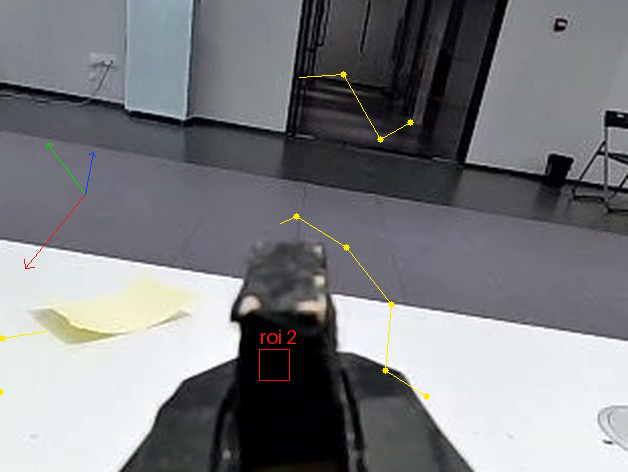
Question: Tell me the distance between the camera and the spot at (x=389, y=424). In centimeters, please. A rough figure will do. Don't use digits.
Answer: Seven centimetres.

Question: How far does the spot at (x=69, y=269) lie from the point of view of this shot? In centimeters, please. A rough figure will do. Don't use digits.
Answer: Forty-two centimetres.

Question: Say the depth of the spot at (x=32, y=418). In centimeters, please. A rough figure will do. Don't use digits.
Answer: Twenty-six centimetres.

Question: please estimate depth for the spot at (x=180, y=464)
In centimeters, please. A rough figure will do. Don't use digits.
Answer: Six centimetres.

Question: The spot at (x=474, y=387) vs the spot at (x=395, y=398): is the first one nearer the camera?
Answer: No.

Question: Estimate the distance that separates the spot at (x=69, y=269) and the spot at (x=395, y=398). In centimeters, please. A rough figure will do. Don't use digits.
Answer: Thirty-nine centimetres.

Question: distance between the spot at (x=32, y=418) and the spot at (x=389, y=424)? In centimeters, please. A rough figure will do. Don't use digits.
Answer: Twenty-three centimetres.

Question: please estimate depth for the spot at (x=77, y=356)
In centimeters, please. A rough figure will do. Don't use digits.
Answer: Thirty-one centimetres.

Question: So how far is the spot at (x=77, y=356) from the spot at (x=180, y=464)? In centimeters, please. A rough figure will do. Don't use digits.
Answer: Twenty-seven centimetres.

